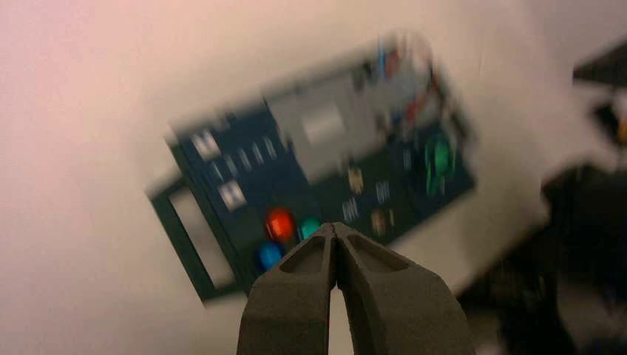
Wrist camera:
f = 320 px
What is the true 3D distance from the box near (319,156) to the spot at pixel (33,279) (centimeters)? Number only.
34
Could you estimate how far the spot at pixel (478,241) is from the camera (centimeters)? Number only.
50
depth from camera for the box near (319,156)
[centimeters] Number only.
37
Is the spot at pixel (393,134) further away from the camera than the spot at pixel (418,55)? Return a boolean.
false
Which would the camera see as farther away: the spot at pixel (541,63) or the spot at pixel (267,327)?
spot at pixel (541,63)
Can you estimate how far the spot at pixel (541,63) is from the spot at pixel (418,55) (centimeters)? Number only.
29
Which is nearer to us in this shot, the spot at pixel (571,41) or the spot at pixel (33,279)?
spot at pixel (33,279)
